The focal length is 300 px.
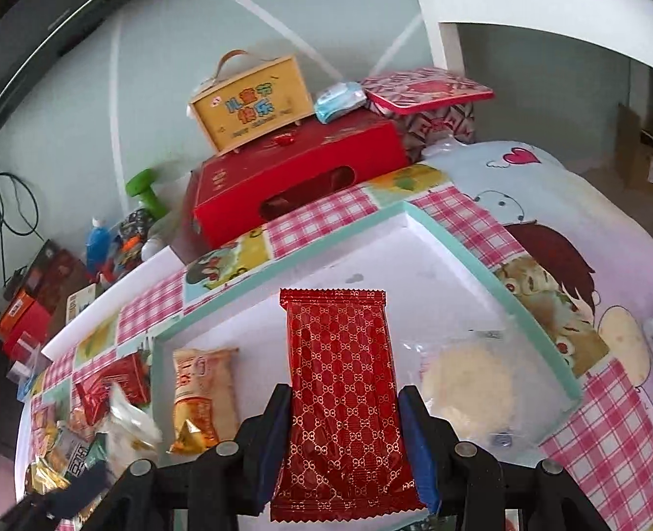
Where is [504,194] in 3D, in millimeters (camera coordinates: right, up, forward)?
(190, 85, 281)

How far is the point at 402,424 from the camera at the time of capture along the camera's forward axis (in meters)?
0.098

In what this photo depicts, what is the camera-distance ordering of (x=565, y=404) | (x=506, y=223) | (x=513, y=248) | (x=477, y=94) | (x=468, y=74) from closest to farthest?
(x=565, y=404), (x=513, y=248), (x=506, y=223), (x=477, y=94), (x=468, y=74)

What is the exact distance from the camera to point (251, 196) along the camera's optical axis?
1.412 feet

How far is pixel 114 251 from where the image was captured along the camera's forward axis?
0.566 meters

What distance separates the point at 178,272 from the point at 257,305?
160 mm

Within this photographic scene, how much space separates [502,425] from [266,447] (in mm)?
128

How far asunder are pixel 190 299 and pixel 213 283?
0.034 m

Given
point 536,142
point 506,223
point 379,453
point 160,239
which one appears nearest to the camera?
point 379,453

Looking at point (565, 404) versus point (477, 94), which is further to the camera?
point (477, 94)

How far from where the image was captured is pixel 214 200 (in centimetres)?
42.2

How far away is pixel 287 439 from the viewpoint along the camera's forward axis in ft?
0.315

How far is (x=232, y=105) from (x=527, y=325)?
54.4 cm

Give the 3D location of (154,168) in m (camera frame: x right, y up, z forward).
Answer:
(-0.386, 0.233, 0.577)

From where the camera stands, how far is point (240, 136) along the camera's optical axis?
51.4 centimetres

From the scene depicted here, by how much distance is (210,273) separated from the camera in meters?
0.345

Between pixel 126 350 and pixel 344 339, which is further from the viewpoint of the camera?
pixel 126 350

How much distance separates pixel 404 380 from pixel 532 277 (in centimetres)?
13.7

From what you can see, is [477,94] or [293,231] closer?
[293,231]

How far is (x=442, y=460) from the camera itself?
65mm

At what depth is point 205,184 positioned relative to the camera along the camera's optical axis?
47.9 cm

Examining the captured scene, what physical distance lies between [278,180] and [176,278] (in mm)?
198

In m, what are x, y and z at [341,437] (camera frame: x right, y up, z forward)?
(0.005, -0.066, 0.102)
